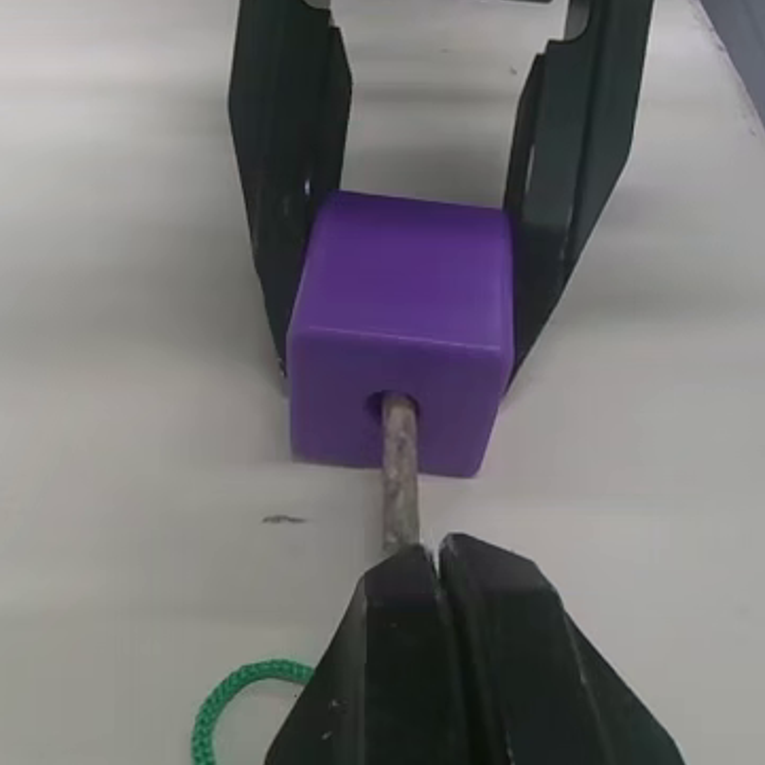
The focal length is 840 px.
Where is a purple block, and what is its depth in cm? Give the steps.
Position in the image: (403, 312)
Edges: (292, 322), (511, 347)
Size in the image = √((511 - 292)² + (347 - 322)²) = 220 px
Real size ≈ 2.9 cm
Depth = focal length × real size / size in the image = 840 × 2.9 / 220 = 11.1 cm
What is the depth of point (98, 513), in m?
0.12
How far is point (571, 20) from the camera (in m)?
0.12
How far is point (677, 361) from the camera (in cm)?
14.4
